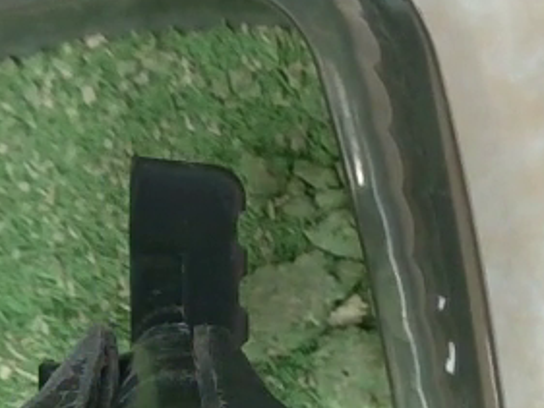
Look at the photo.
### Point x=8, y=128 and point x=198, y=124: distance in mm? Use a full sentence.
Point x=8, y=128 and point x=198, y=124 sit about 84 mm from each other.

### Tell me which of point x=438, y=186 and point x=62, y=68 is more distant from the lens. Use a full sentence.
Ranking point x=438, y=186 and point x=62, y=68 by depth, the farther comes out as point x=62, y=68.

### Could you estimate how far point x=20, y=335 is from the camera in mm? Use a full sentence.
The range from the camera to point x=20, y=335 is 342 mm.

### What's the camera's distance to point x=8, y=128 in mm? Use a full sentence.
The distance from the camera to point x=8, y=128 is 353 mm.

